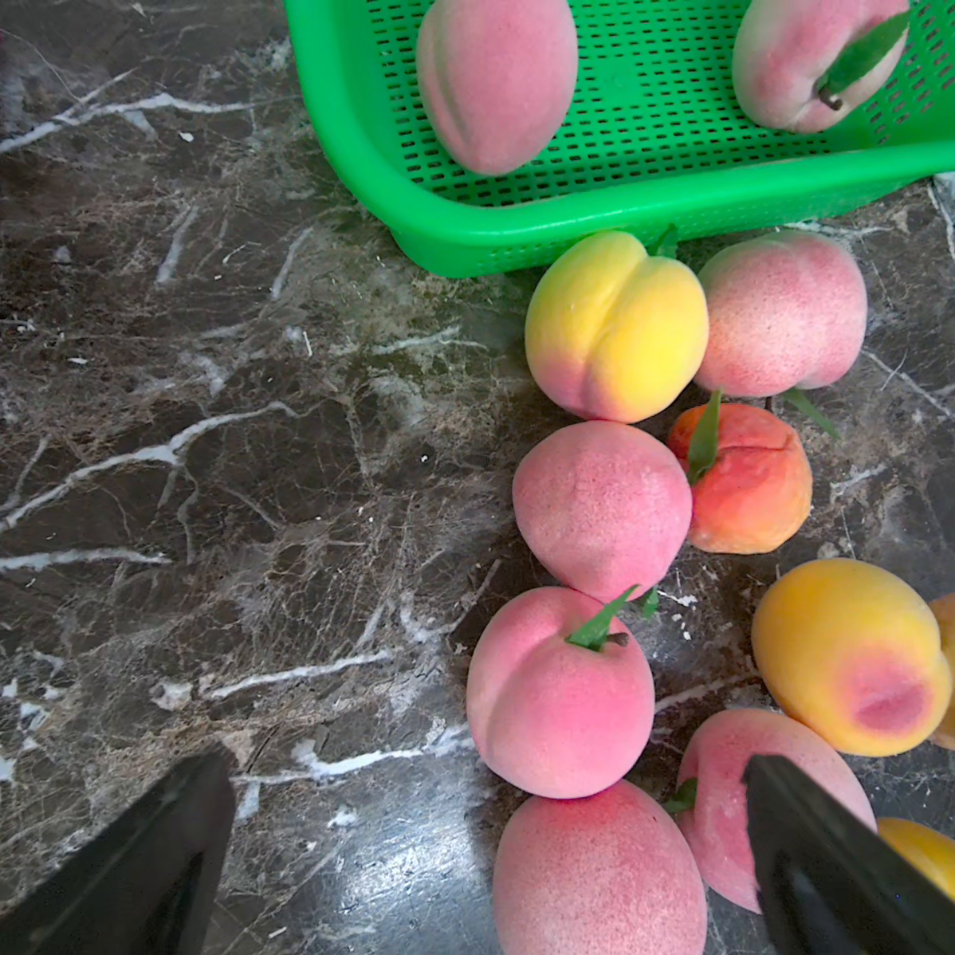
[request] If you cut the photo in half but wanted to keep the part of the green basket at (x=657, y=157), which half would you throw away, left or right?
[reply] Left.
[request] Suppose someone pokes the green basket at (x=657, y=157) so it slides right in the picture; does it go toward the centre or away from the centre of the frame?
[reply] Away from the centre.
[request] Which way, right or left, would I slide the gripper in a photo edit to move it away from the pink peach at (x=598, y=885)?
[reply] Left.
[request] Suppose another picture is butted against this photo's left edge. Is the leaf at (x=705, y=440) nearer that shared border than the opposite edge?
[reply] No.
